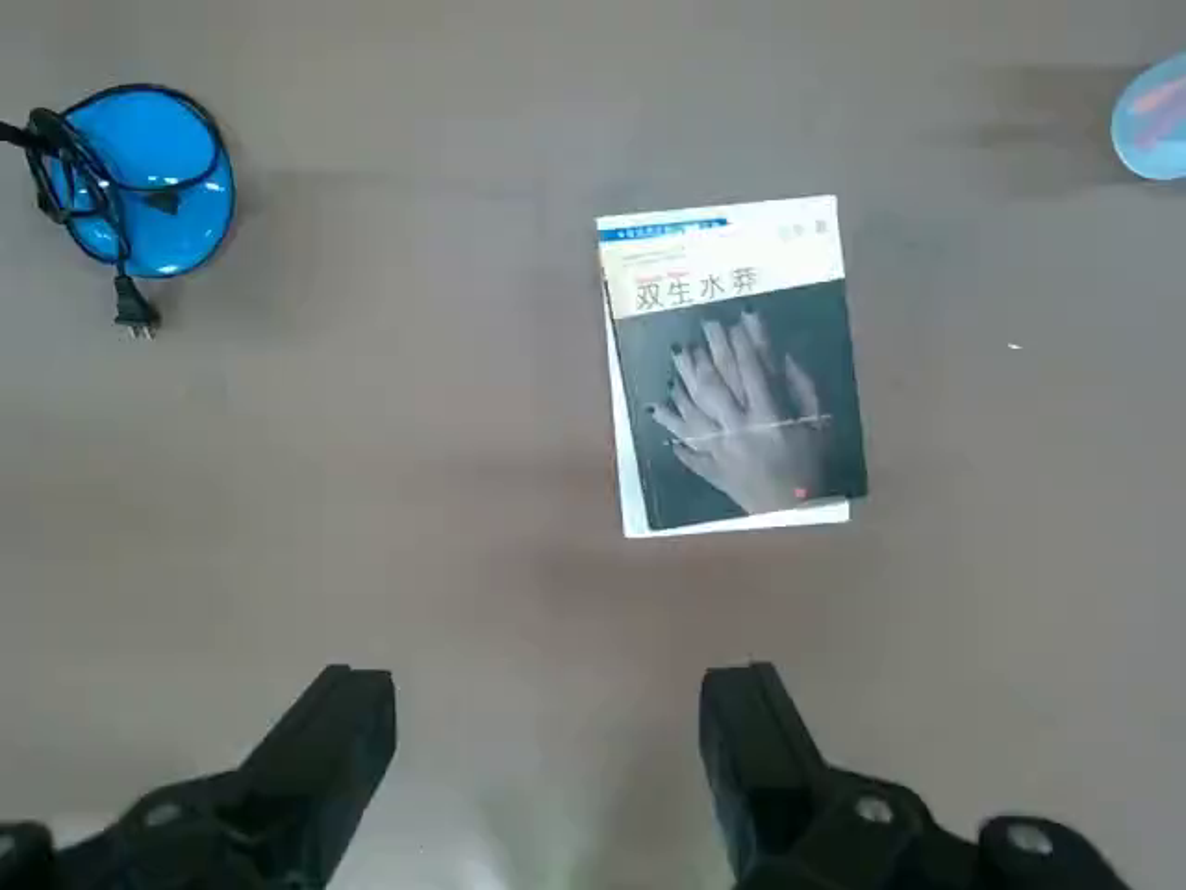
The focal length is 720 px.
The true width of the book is 0.173 m.
